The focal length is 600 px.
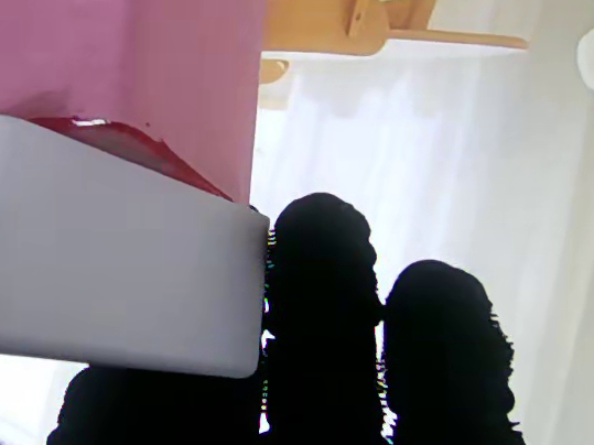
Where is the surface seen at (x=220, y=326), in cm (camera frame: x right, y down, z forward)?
(-1.2, 1.7, 9.5)

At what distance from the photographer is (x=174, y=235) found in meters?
0.088

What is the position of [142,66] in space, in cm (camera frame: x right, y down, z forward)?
(-2.3, -2.3, 8.7)

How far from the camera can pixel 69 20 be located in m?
0.086

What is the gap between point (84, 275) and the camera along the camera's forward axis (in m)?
0.076

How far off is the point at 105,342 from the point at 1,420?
1.841 ft

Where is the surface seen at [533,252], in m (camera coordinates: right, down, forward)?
(0.145, 0.020, 0.414)

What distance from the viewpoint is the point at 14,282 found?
0.068 meters

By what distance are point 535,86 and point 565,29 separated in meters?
0.041

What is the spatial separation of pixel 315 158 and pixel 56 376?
307 millimetres

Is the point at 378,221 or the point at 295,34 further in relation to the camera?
the point at 295,34

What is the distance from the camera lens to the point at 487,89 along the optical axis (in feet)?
1.461

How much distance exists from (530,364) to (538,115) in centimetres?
16.0

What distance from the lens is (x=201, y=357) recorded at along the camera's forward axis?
0.302 feet

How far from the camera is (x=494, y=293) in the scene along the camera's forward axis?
1.366 feet

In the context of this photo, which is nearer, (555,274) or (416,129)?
(555,274)

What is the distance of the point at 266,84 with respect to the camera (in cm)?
50.1

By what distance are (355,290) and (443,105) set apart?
1.209 feet

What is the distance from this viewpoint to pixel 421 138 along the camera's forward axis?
453mm

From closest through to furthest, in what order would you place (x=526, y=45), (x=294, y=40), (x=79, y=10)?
1. (x=79, y=10)
2. (x=526, y=45)
3. (x=294, y=40)

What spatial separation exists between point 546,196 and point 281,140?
0.188 metres

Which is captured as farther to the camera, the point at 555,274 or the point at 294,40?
the point at 294,40

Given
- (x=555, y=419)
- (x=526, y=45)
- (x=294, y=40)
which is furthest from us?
(x=294, y=40)
